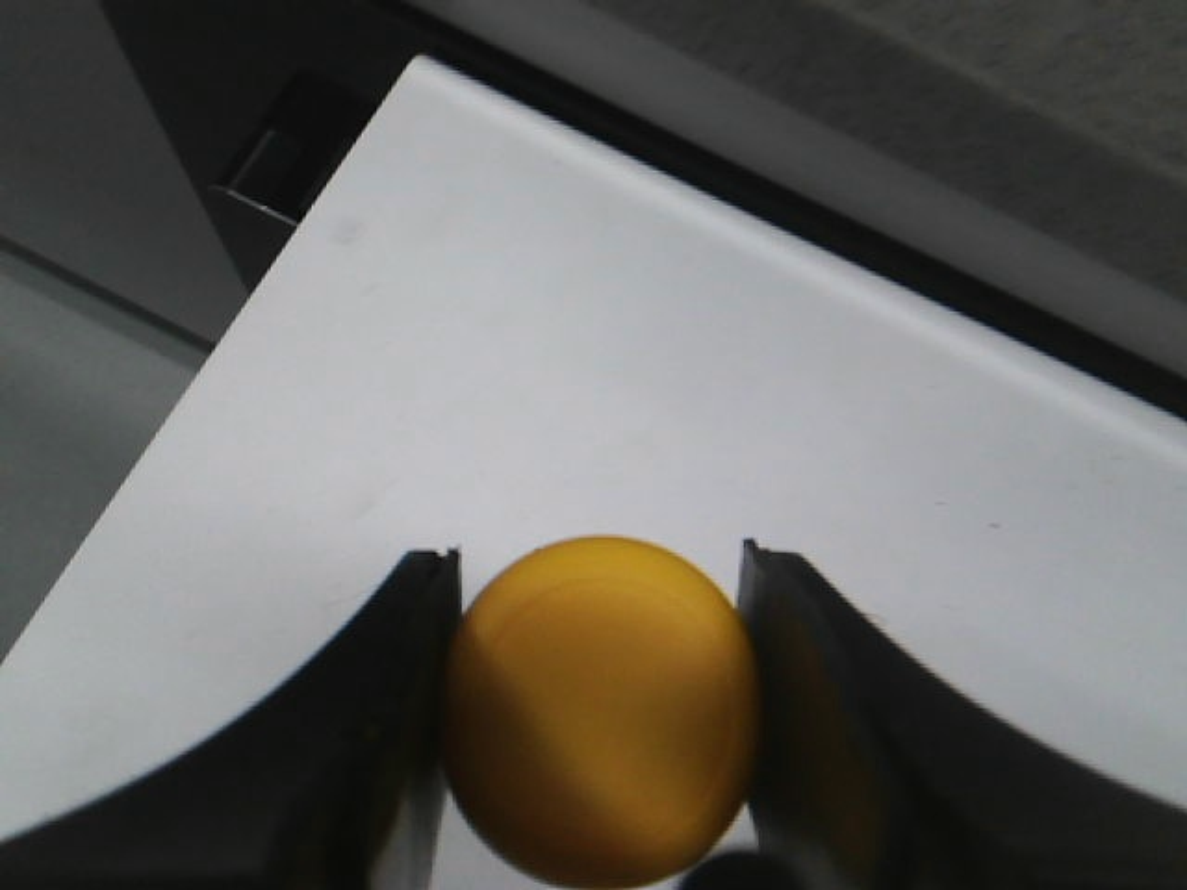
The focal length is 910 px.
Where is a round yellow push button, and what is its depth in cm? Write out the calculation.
Position in the image: (603, 685)
Opposite edges: (446, 712), (757, 712)
Span in pixels = 757 - 446 = 311 px
True span ≈ 3.5 cm
Distance from the camera = focal length * true span / span in pixels = 910 * 3.5 / 311 = 10.2 cm
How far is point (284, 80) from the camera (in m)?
0.416
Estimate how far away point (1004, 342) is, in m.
0.325
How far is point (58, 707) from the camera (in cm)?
25.4
